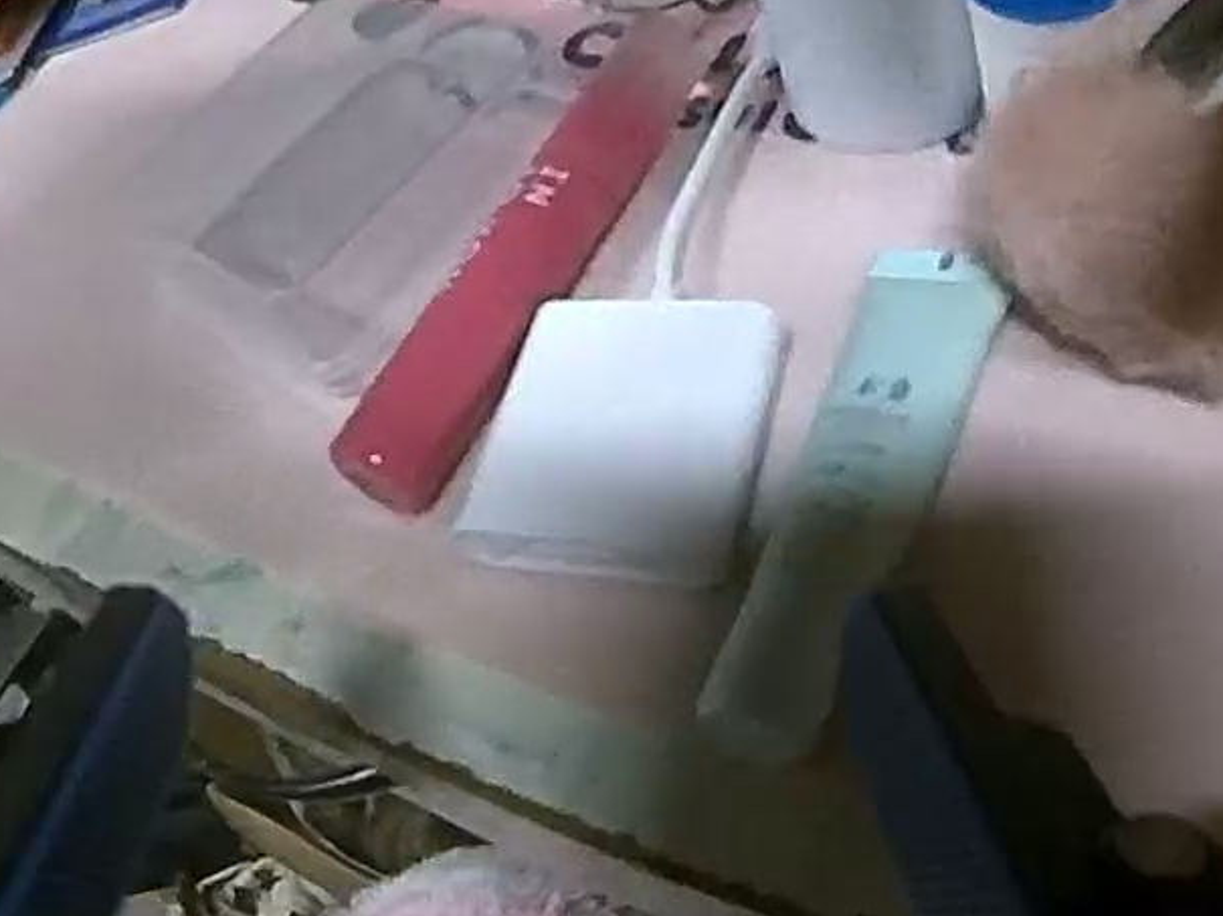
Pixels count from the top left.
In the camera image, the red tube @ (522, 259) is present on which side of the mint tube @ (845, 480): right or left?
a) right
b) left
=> b)
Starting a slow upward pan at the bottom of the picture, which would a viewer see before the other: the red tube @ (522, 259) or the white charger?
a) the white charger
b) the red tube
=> a)
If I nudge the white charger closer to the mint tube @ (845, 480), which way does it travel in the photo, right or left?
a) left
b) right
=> b)
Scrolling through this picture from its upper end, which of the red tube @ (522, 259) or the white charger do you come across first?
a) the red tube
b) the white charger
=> a)
